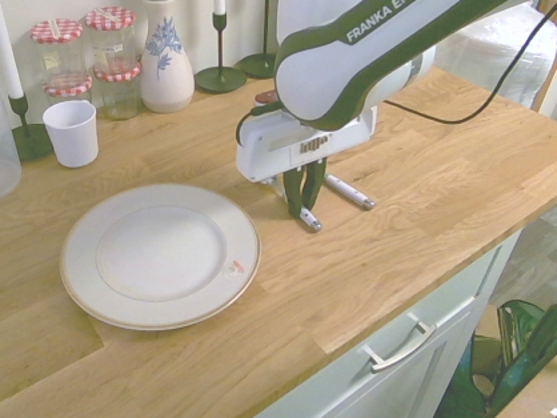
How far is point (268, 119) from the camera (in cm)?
63.0
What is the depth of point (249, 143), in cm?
62.1
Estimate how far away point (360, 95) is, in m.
0.45
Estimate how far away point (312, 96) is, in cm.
46.6
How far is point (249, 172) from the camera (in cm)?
64.1
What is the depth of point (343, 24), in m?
0.43
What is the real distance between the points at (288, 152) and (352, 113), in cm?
19.4
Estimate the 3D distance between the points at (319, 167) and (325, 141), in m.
0.04
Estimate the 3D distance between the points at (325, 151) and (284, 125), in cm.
8.8
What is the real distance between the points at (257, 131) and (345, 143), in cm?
14.6
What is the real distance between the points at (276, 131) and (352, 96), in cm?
18.3
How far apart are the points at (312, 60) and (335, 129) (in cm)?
7.2
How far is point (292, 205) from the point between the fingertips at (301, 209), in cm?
3.0
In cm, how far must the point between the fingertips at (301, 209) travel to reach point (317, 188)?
4.5
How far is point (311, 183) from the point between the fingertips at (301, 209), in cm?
4.7
